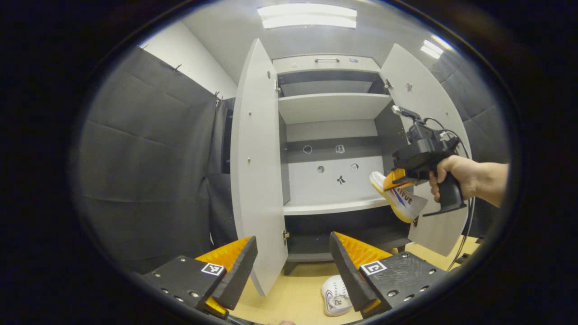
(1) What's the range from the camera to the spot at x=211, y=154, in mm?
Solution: 988 mm.
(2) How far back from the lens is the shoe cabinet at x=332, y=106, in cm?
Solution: 58.8 cm.
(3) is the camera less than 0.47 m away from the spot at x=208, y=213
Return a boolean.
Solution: False
